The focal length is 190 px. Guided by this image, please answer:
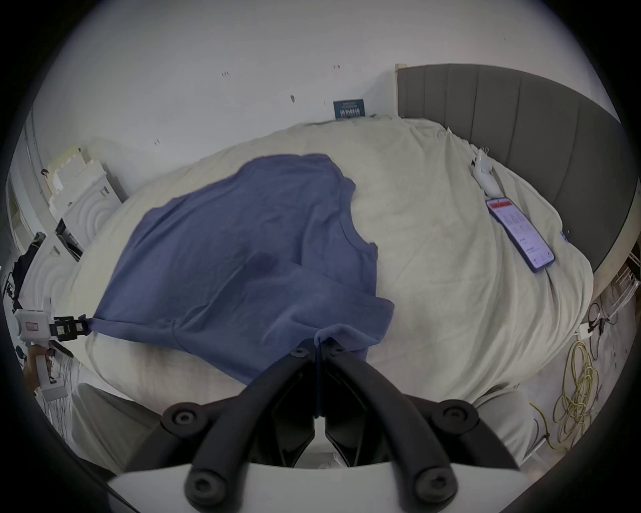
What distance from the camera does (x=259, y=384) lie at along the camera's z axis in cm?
6.1

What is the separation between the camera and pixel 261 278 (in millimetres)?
234

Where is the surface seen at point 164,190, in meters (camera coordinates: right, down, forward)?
(-0.710, -0.304, 0.635)

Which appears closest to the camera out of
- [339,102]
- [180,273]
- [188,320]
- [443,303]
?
[443,303]

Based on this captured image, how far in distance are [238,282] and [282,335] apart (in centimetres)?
10.0

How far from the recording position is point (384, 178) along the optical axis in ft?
1.109

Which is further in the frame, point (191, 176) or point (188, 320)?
point (191, 176)

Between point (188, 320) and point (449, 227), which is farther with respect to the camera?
point (449, 227)

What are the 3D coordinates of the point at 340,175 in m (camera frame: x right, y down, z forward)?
(0.040, -0.162, 0.356)

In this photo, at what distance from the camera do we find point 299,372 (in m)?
0.072

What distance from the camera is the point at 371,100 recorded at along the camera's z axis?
2.734 ft

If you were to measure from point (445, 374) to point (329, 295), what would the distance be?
0.146 meters

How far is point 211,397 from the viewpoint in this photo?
15.6cm

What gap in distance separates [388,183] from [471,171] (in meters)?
0.226

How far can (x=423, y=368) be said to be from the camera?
0.461 ft

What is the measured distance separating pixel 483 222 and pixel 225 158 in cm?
87.9

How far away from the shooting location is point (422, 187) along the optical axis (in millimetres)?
302

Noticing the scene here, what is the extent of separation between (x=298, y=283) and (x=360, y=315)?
79 millimetres

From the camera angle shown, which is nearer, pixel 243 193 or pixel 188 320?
pixel 188 320

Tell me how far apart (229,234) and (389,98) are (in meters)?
1.173

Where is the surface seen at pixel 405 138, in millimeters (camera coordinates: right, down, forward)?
(250, -352, 457)

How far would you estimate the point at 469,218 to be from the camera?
23.7cm

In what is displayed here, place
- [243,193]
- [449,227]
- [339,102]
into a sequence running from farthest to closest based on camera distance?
[339,102] > [243,193] > [449,227]
